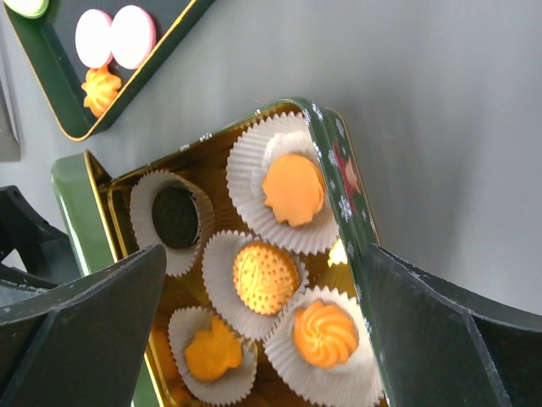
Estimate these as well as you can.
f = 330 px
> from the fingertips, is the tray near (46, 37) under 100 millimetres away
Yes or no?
no
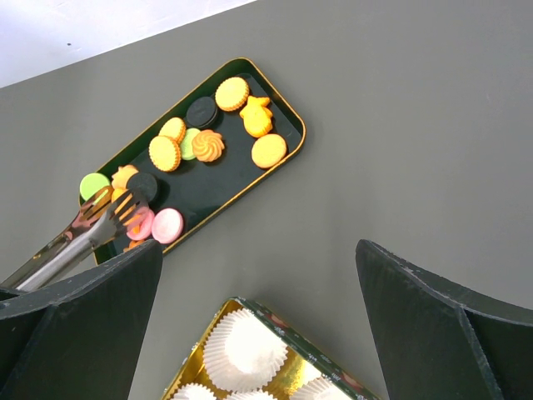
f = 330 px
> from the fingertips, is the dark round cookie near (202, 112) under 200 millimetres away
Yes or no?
no
